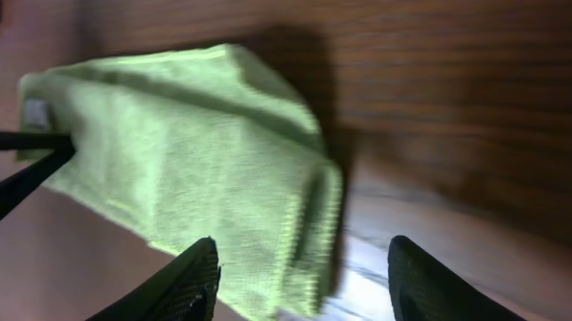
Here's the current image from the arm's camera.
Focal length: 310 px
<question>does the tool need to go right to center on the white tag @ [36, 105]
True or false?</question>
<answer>False.</answer>
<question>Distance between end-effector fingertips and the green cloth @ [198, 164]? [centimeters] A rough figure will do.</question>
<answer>Roughly 9 cm.</answer>
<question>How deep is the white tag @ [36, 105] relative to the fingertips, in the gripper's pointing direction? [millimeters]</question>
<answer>Roughly 183 mm.</answer>
